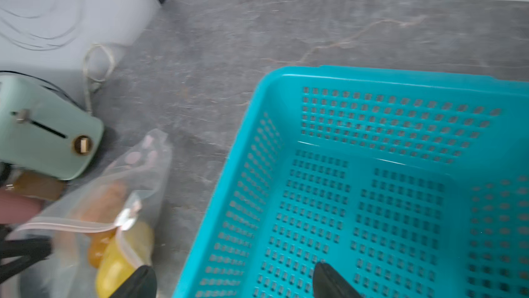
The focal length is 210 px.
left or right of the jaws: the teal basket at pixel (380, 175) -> Pretty sure it's right.
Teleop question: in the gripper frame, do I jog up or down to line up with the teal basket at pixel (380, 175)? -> Move down.
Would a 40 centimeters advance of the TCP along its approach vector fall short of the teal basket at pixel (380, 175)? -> No.
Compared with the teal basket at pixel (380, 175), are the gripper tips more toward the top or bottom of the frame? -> The gripper tips are nearer the bottom of the frame than the teal basket at pixel (380, 175).
